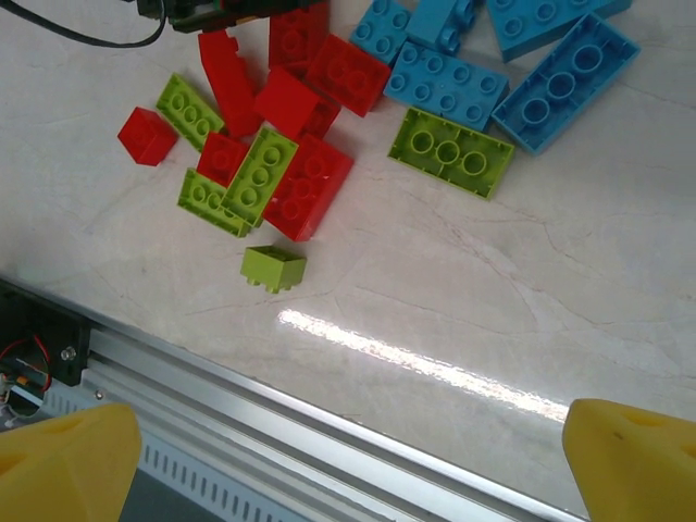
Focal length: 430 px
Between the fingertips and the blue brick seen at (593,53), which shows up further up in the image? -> the blue brick seen at (593,53)
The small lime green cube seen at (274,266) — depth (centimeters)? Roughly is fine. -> 28 cm
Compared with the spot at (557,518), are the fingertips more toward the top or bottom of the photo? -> top
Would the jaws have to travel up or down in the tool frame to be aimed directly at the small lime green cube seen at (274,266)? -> down
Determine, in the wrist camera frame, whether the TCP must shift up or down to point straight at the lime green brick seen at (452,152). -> up
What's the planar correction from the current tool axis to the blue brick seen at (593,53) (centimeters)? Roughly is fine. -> right: 12 cm and up: 7 cm
